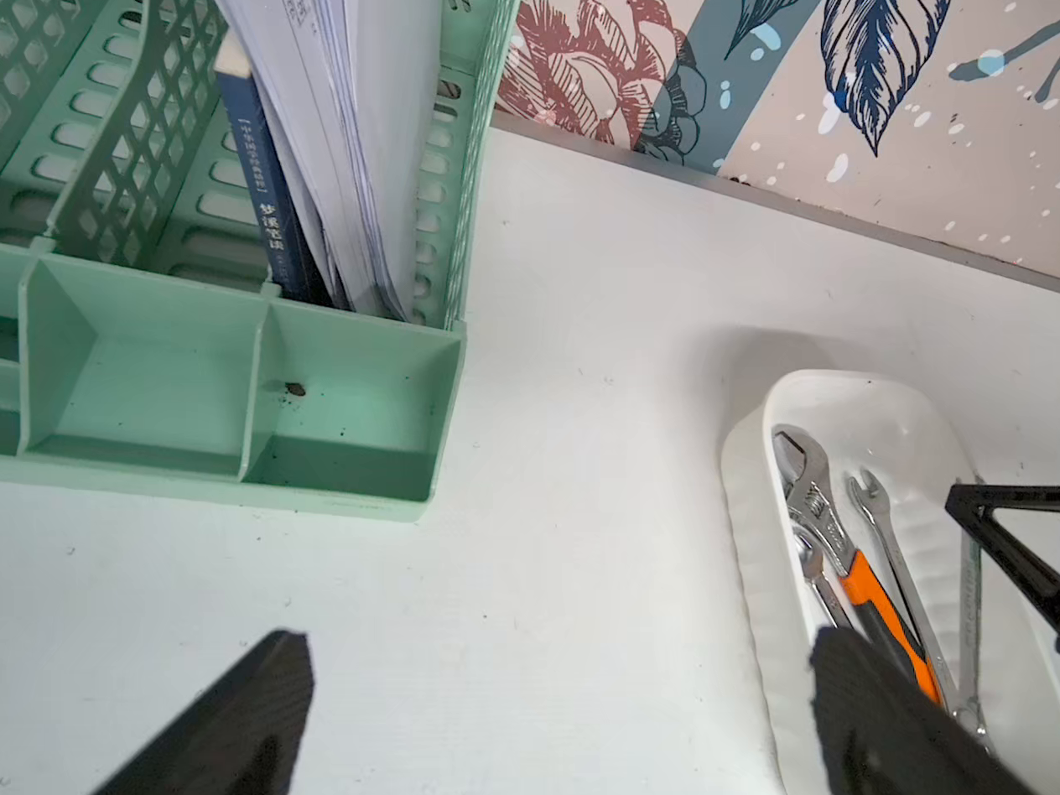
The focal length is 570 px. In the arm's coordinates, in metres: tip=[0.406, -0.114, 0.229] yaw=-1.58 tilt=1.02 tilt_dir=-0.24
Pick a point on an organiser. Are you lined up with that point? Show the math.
Organiser: at (117, 404)
Where the gripper would land if lowered vertically: (408, 664)
Error right in the image ≈ -0.145 m
Error up in the image ≈ 0.096 m
Image right, in the arm's axes = (cos(yaw), sin(yaw)) = (cos(-1.58), sin(-1.58)) = (-0.009, -1.000)
Image up, in the arm's axes = (-sin(yaw), cos(yaw)) = (1.000, -0.009)
Move = error right × image right + error up × image up = -0.145 × (-0.009, -1.000) + 0.096 × (1.000, -0.009) = (0.097, 0.144) m
New position = tip + move = (0.406, -0.114) + (0.097, 0.144) = (0.503, 0.030) m
Distance to move = √(0.097² + 0.144²) = 0.174 m
Lined up (within 0.02 m)? 0.174 ≥ 0.02, so no
